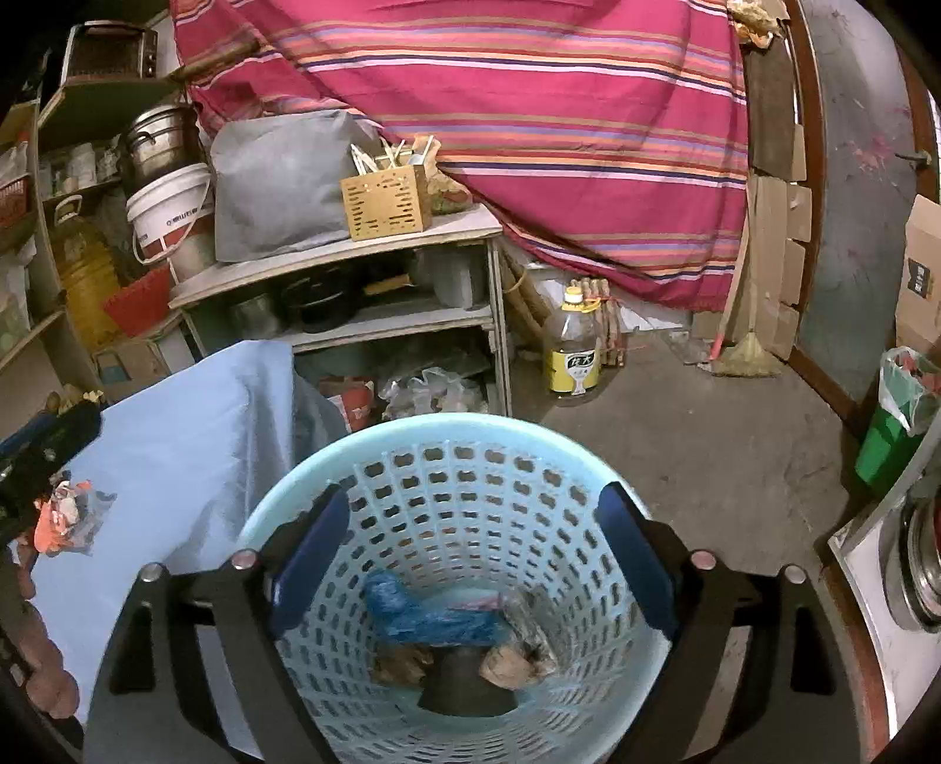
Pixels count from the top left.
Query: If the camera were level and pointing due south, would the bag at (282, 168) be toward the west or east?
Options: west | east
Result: east
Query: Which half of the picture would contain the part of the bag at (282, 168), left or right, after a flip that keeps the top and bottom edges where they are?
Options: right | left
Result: right
